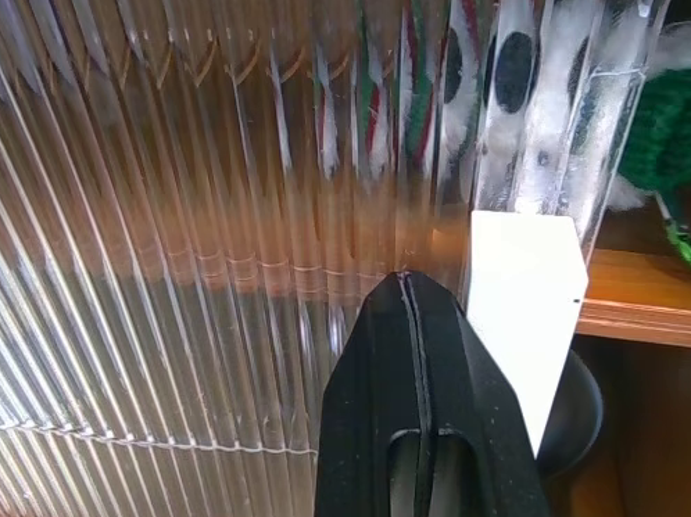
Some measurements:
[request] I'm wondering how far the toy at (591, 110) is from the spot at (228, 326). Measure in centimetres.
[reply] approx. 10.6cm
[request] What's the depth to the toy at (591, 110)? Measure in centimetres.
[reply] approx. 9.5cm
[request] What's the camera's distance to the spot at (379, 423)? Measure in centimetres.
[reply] approx. 7.0cm
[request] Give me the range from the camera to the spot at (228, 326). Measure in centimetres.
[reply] approx. 15.4cm
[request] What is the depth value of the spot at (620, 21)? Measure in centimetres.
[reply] approx. 8.6cm
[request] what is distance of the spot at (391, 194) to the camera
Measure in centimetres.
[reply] approx. 11.3cm
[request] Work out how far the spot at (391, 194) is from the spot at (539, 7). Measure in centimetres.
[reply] approx. 4.3cm
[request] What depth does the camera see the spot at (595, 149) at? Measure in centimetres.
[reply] approx. 9.9cm
